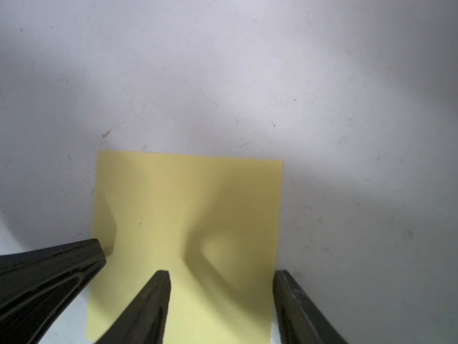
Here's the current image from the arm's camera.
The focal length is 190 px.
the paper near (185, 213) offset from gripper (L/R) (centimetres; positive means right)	-2
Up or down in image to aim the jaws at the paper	up
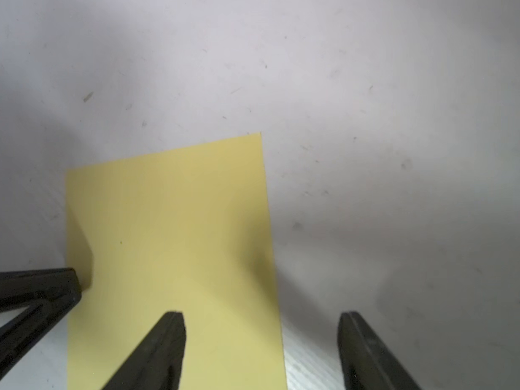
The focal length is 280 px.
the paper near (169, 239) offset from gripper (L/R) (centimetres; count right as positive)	-4
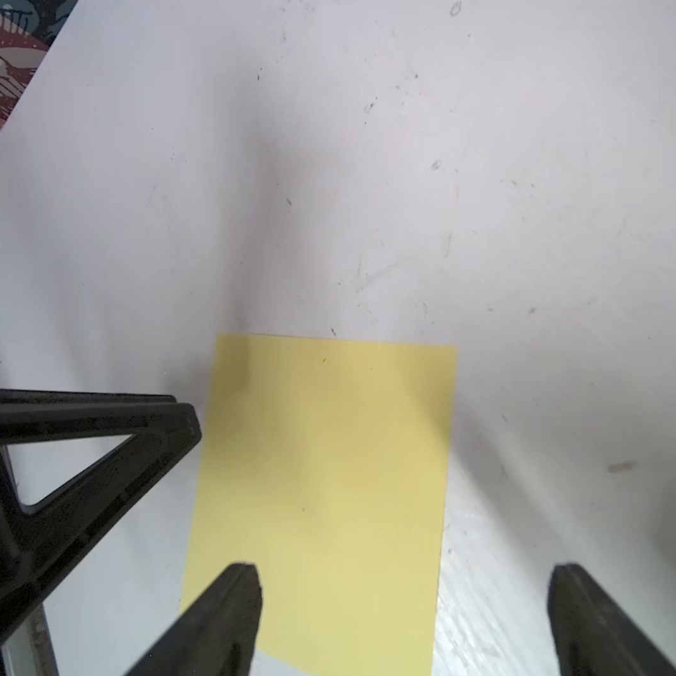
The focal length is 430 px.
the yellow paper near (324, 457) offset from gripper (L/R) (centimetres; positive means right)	-3
